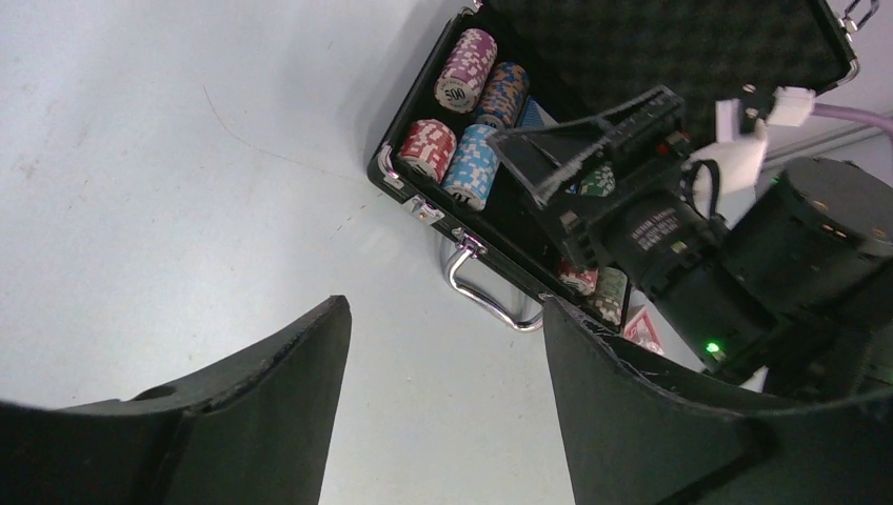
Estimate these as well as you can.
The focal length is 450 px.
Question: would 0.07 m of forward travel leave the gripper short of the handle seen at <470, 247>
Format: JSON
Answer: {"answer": true}

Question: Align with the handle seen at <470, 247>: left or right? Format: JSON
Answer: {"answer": "right"}

